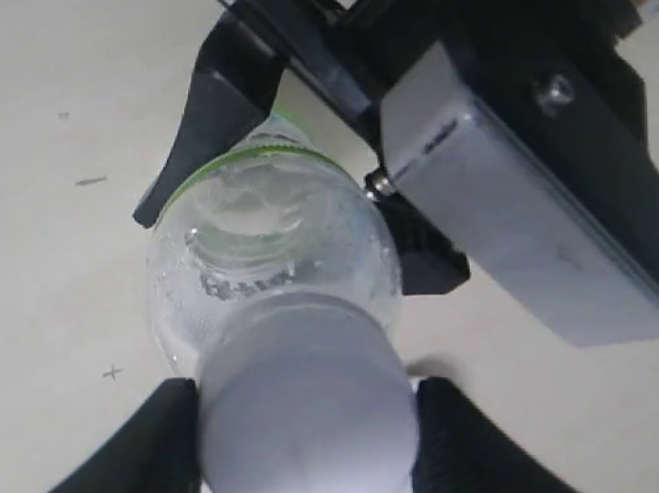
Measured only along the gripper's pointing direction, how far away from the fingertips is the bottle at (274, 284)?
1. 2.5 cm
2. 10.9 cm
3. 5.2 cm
1. 2.5 cm
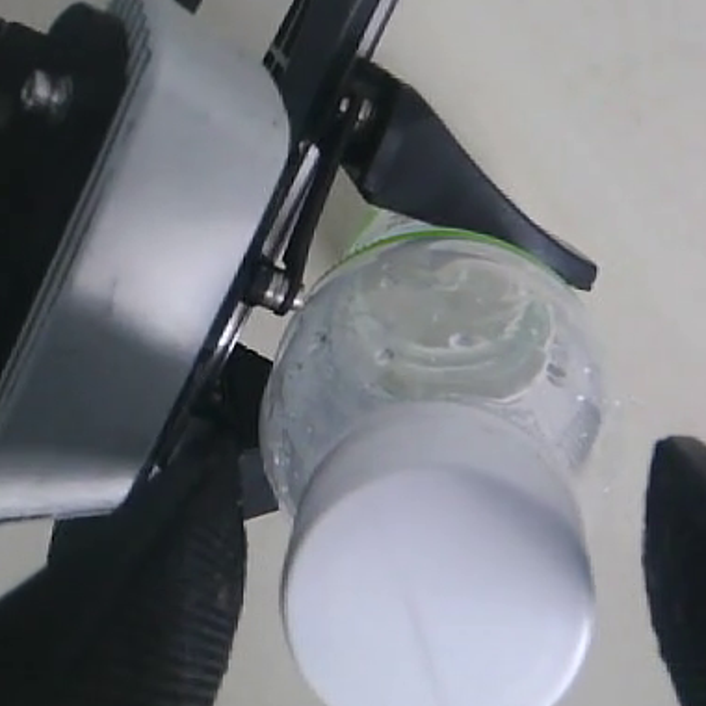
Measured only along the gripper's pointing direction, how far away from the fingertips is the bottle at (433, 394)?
1.9 cm.
